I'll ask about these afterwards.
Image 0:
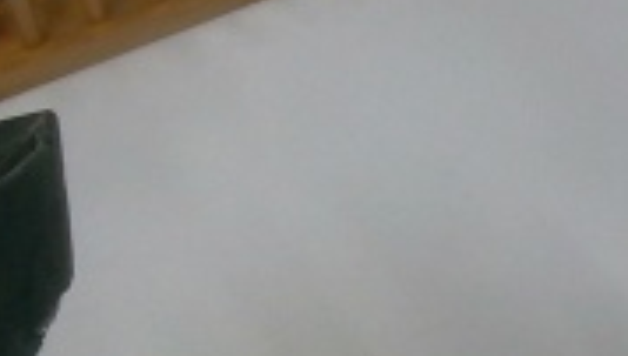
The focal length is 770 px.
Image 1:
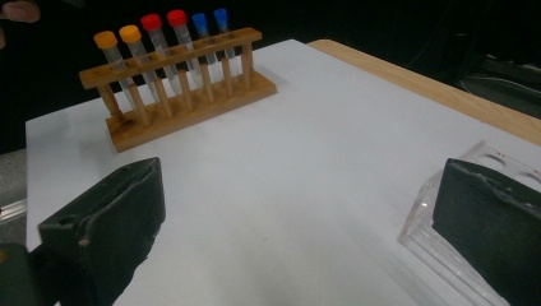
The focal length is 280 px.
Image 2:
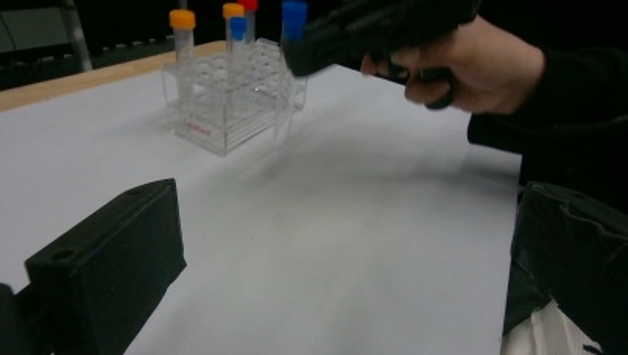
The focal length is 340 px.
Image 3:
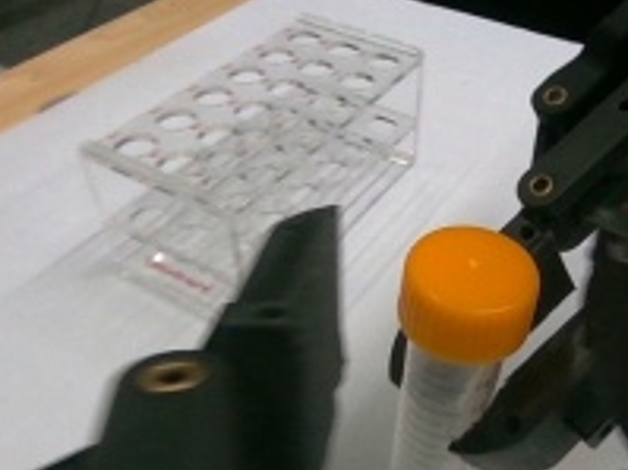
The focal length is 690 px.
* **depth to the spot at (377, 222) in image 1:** 9.9 inches.
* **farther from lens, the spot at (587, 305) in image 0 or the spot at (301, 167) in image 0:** The spot at (301, 167) in image 0.
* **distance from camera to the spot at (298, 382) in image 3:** 3.2 inches.
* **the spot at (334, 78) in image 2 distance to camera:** 22.1 inches.
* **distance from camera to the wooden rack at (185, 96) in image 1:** 14.6 inches.
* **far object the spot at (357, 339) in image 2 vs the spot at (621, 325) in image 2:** The spot at (357, 339) in image 2.
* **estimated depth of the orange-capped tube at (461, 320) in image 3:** 4.0 inches.
